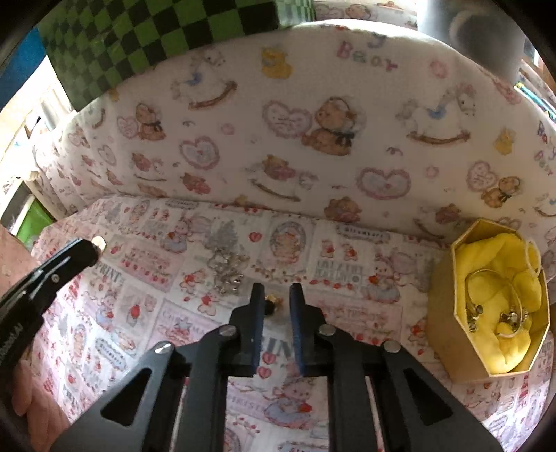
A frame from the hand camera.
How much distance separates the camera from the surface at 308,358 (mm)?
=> 67
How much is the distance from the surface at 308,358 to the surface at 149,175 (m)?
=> 0.210
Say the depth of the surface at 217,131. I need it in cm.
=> 12.5
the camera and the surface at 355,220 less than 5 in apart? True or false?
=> False
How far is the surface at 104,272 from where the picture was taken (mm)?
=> 167
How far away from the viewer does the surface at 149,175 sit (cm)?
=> 18.3
